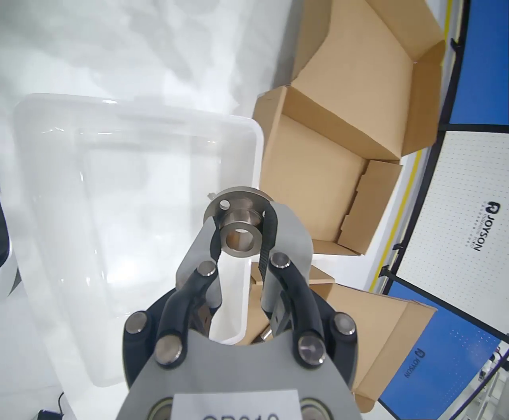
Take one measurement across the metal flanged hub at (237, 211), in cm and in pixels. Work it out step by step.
Physical size ≈ 4.4 cm
Edges: (227, 253), (243, 187)
Apparent size = √((243 − 227)² + (253 − 187)²) = 68 px
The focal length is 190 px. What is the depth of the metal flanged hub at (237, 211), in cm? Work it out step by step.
Depth = focal length × physical size ÷ apparent size = 190 × 4.4 ÷ 68 = 12.3 cm
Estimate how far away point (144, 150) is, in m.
0.23
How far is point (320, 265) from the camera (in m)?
0.46
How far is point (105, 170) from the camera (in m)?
0.22
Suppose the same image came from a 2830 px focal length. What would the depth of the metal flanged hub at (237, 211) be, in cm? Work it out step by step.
Depth = focal length × physical size ÷ apparent size = 2830 × 4.4 ÷ 68 = 183.1 cm
